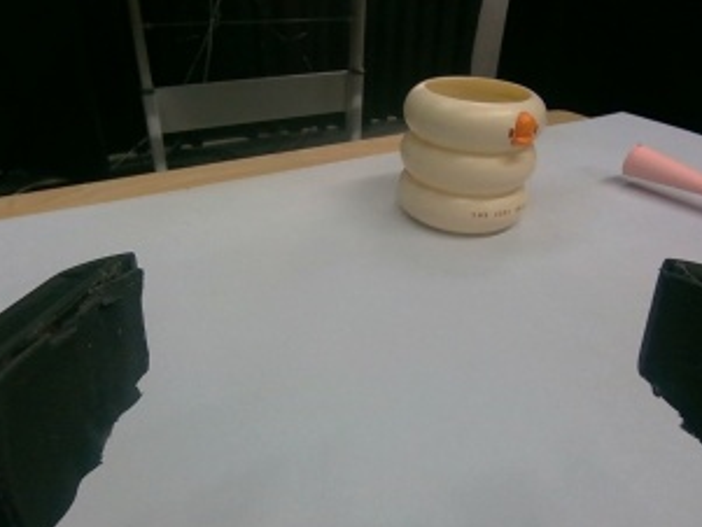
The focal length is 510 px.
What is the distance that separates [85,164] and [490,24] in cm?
180.4

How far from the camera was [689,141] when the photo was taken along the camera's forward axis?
59.8 cm

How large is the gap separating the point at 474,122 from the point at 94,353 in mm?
307

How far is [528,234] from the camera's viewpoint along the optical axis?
1.284 ft

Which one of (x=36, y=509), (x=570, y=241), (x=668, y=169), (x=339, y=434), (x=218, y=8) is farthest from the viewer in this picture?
(x=218, y=8)

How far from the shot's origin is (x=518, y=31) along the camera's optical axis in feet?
4.71

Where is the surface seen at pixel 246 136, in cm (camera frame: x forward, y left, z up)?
(222.3, 46.4, 56.1)

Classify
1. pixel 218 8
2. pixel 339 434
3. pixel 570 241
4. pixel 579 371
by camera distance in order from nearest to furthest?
pixel 339 434 → pixel 579 371 → pixel 570 241 → pixel 218 8

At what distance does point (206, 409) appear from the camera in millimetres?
236

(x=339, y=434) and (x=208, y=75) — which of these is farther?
(x=208, y=75)

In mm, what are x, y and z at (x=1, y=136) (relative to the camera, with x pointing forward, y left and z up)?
(1669, 1176, 427)

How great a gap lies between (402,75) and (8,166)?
1.65m

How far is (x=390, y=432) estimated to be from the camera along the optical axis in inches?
9.05

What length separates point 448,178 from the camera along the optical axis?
0.36 metres

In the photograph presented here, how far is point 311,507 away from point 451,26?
8.070 feet

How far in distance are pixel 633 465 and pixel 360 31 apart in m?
1.74

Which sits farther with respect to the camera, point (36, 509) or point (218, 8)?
point (218, 8)

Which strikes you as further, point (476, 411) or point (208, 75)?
point (208, 75)

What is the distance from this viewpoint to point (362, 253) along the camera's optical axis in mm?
360

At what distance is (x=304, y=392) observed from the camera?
0.25 meters

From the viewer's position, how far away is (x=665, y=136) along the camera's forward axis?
61.3cm

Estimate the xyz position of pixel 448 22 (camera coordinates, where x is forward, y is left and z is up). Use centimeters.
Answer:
(229.1, -44.5, 110.0)

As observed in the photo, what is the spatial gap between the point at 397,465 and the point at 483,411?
53 mm
